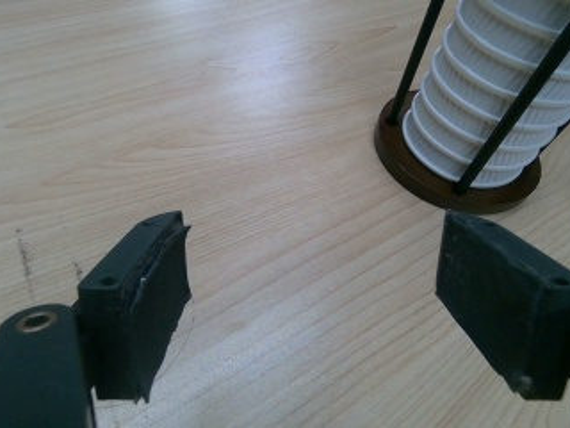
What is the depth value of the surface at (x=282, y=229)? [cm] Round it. 21 centimeters
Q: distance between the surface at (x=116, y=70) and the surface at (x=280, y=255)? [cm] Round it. 19 centimeters
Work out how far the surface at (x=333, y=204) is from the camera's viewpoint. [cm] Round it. 23 centimeters
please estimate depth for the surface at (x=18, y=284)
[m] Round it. 0.17 meters
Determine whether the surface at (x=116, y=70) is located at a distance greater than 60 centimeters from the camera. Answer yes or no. No
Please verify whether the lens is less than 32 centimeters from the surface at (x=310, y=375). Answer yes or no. Yes
